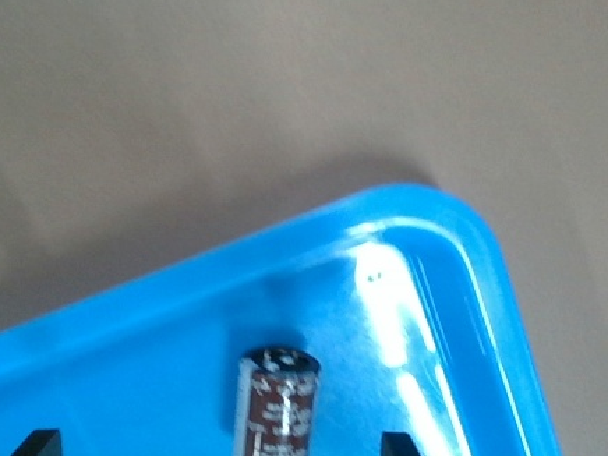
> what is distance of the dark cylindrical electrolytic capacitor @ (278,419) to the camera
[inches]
roughly 7.5 inches
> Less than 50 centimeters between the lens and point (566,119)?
yes
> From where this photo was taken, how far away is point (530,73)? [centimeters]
roughly 20.8 centimeters
